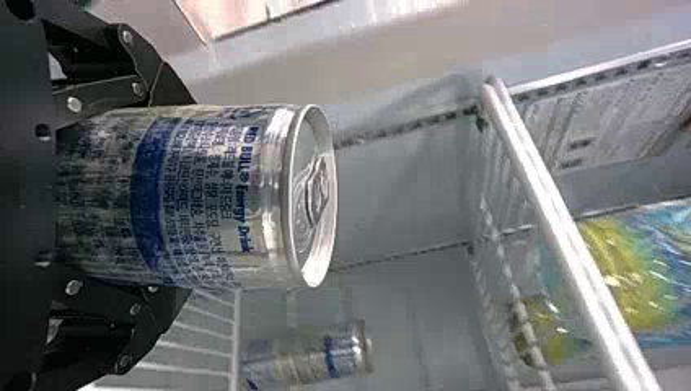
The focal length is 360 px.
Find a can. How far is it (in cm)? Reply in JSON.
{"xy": [198, 191], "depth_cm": 9.9}
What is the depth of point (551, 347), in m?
0.309
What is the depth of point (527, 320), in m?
0.297
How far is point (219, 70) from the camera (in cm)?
23.4
